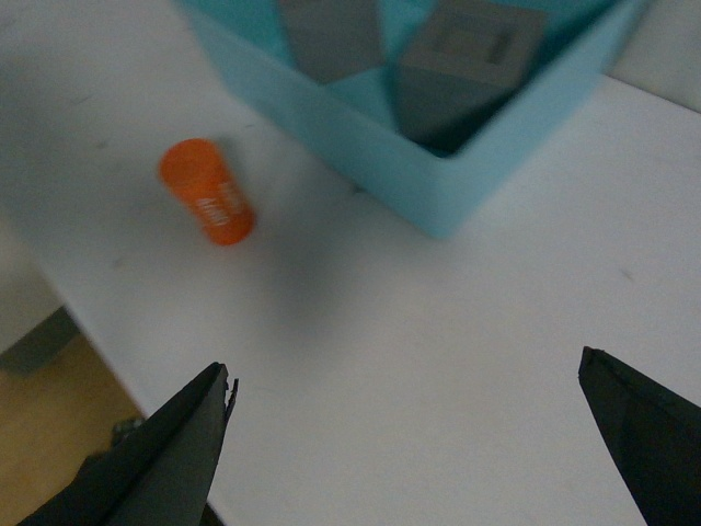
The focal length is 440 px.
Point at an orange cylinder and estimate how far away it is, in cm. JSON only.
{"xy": [193, 170], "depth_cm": 30.2}
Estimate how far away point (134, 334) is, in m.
0.342
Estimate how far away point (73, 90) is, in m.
0.502
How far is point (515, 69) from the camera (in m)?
0.316
